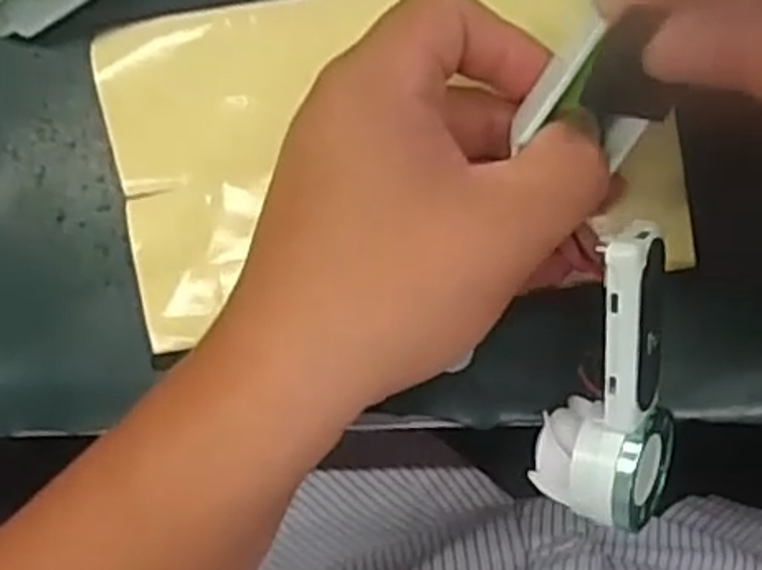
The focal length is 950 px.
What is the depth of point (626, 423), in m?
0.257
